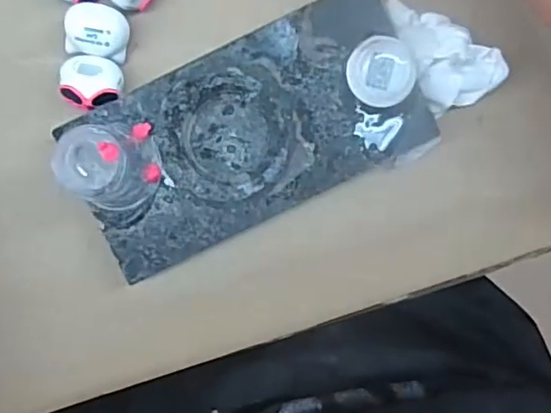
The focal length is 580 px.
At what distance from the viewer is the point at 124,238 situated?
0.808 feet

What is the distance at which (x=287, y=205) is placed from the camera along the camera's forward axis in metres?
0.249

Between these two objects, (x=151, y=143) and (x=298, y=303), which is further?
(x=298, y=303)

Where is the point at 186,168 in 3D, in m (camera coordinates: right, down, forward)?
(-0.038, -0.016, 0.247)

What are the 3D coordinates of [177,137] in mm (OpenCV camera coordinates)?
(-41, -29, 246)

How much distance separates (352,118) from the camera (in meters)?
0.247

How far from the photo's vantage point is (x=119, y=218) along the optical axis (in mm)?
246

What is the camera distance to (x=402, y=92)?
0.246m

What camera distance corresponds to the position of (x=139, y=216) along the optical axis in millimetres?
246

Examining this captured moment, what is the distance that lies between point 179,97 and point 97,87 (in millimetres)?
34

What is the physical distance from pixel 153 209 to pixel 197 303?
1.97 inches

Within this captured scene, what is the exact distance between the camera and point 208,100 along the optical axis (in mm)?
246

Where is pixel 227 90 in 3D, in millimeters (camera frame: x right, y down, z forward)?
(-20, -49, 246)

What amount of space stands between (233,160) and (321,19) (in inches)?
2.72

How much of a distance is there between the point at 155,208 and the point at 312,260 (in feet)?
0.245

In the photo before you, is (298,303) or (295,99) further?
(298,303)

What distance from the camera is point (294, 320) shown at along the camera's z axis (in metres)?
0.276

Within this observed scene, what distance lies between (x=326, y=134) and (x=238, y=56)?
0.049m

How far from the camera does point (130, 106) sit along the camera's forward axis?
0.804 feet

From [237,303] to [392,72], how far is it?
0.123 m
